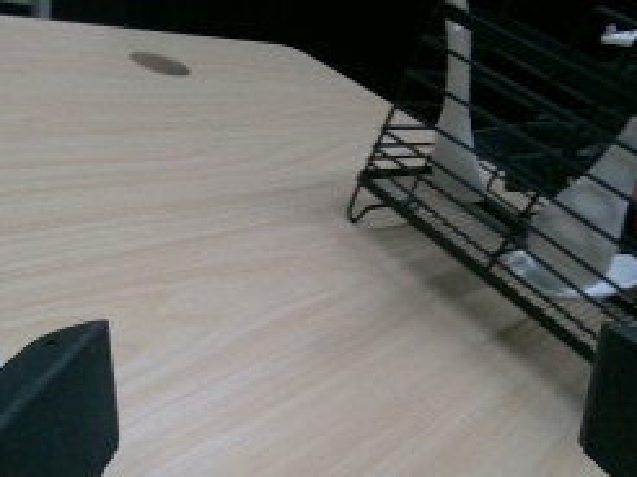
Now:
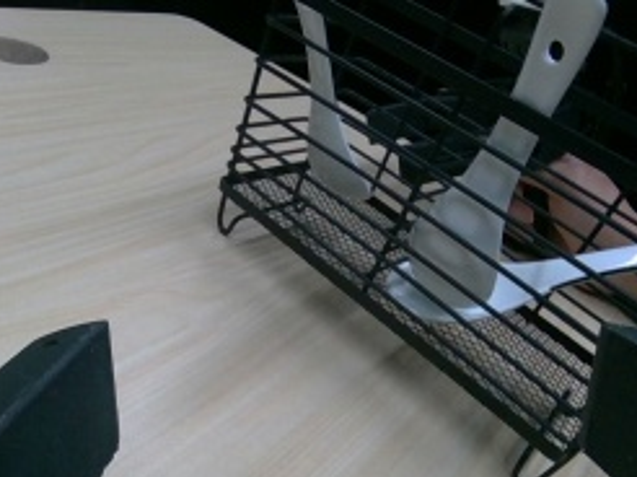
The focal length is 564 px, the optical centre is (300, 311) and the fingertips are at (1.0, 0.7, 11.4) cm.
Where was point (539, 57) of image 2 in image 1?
out of view
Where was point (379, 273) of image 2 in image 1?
[504, 254]
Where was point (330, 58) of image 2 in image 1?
[473, 70]
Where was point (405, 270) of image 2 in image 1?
[527, 253]
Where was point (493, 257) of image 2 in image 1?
[616, 237]
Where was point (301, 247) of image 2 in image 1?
[432, 231]
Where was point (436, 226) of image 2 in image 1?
[564, 210]
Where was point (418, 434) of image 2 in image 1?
[532, 393]
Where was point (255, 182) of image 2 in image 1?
[383, 179]
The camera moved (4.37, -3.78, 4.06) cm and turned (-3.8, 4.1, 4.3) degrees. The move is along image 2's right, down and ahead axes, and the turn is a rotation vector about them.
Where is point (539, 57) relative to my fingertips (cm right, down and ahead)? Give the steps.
Same point in image 1: out of view, so can't triangulate
Estimated depth: about 17.0 cm
Right of the camera = (x - centre x) * depth / focal length = (539 - 300) * 17.0 / 564 = 7.2 cm
Down from the camera = (y - centre y) * depth / focal length = (57 - 311) * 17.0 / 564 = -7.7 cm
Offset = (right, down, depth) - fingertips = (7.2, -7.7, 17.0) - (1.0, 0.7, 11.4) = (6.2, -8.4, 5.6) cm
Between the fingers? no
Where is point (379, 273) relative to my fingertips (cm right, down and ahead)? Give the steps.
Same point in image 1: (504, 254)
Lens distortion: small
With the camera's turn undone = (504, 254) rotated by (3.8, -4.1, -4.3) degrees = (455, 204)
Disparity in x = 455 - 379 = 76 px
Pixels from centre = 455 - 300 = 155 px
Depth = (focal length * move right - pixels from centre * move ahead) / disparity = (564 * 4.37 - 155 * 4.06) / 76 = (2464.68 - 629.3) / 76 = 1835.38 / 76 = 24.1 cm
Right of the camera = (x - centre x) * depth / focal length = (379 - 300) * 24.1 / 564 = 3.4 cm
Down from the camera = (y - centre y) * depth / focal length = (273 - 311) * 24.1 / 564 = -1.6 cm
Offset = (right, down, depth) - fingertips = (3.4, -1.6, 24.1) - (1.0, 0.7, 11.4) = (2.4, -2.3, 12.7) cm
Between the fingers? no
